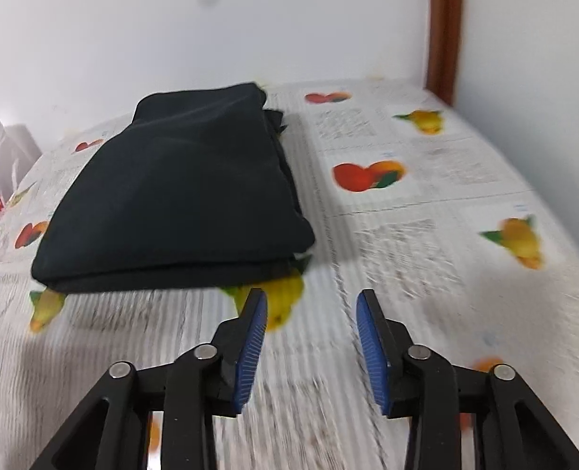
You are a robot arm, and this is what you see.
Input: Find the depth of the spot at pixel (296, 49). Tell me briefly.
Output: About 45.3 centimeters.
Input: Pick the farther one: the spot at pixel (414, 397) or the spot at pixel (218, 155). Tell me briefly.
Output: The spot at pixel (218, 155).
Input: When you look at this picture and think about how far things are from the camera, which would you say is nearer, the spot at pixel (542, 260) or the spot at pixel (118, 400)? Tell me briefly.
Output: The spot at pixel (118, 400) is in front.
